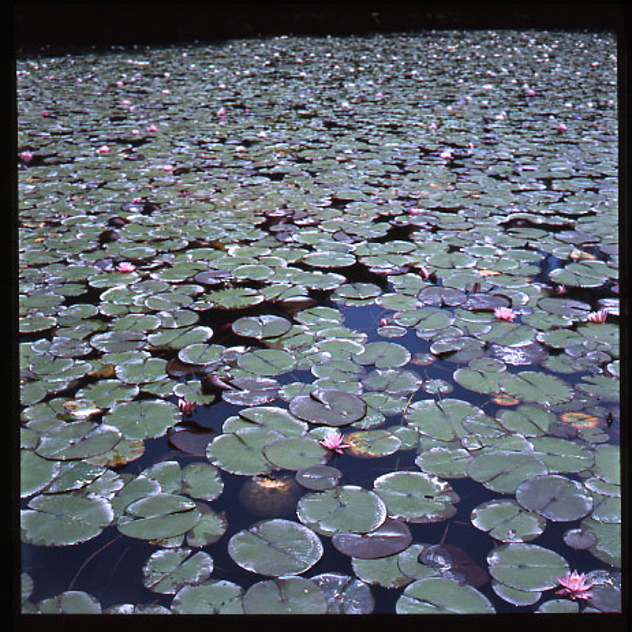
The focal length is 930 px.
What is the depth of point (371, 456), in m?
2.331
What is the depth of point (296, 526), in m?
2.125
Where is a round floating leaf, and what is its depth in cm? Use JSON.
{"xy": [442, 598], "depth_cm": 195.5}
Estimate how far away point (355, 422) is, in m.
2.454
